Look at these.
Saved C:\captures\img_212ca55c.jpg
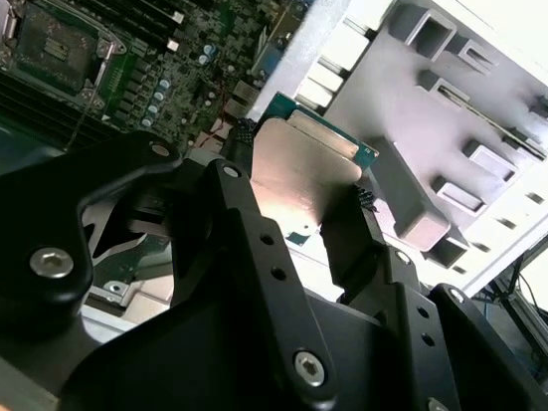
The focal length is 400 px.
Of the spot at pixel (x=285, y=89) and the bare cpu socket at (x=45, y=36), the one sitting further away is the bare cpu socket at (x=45, y=36).
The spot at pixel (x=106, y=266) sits 0.289 meters from the camera.
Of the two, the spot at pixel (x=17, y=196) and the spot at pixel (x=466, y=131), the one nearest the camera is the spot at pixel (x=17, y=196).
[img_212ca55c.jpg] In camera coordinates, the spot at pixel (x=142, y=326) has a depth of 0.066 meters.
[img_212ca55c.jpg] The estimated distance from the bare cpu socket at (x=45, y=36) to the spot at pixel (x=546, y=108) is 0.446 meters.
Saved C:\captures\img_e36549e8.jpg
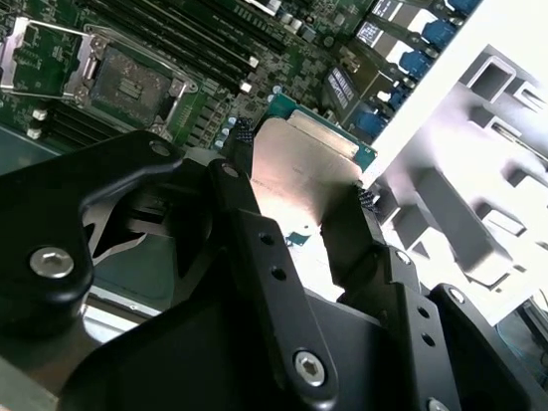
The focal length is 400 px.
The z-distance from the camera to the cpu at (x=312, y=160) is 0.144 meters.
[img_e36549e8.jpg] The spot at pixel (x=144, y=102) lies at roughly 0.351 meters from the camera.
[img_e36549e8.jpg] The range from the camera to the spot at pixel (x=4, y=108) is 0.352 meters.
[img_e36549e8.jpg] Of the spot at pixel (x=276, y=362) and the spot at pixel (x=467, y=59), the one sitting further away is the spot at pixel (x=467, y=59).
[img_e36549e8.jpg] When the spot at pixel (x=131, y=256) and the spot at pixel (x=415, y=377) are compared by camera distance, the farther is the spot at pixel (x=131, y=256).
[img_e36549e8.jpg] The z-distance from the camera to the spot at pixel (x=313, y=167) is 0.145 meters.
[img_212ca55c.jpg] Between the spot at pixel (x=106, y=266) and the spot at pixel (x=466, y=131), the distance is 0.348 meters.
